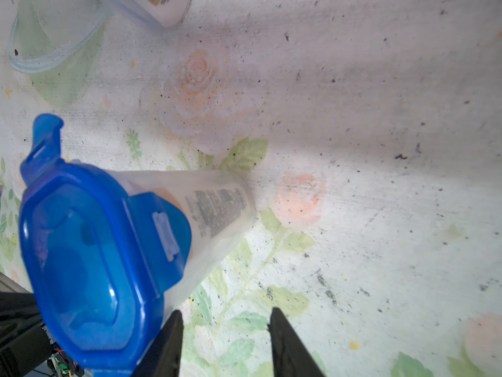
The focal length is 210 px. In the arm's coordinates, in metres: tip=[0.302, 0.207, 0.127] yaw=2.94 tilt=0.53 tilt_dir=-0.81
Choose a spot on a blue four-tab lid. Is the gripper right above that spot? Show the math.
Blue four-tab lid: at (106, 244)
Spot straight below the gripper: (281, 233)
Gap right in the picture ~ -0.033 m
Gap up in the picture ~ 0.037 m, after correcting for the viewing angle (in raw pixels, the point is below the landing spot)
Picture right, in the arm's axes = (cos(yaw), sin(yaw)) = (cos(2.94), sin(2.94)) = (-0.980, 0.200)
Picture up, in the arm's axes = (-sin(yaw), cos(yaw)) = (-0.200, -0.980)
Move = gap right * picture right + gap up * picture up = -0.033 * (-0.980, 0.200) + 0.037 * (-0.200, -0.980) = (0.025, -0.043) m
Goal = tip + move = (0.302, 0.207) + (0.025, -0.043) = (0.327, 0.164) m
Length of the move = sqrt(0.025**2 + (-0.043)**2) = 0.050 m
Lined up (within 0.02 m)? 0.050 >= 0.02, so no
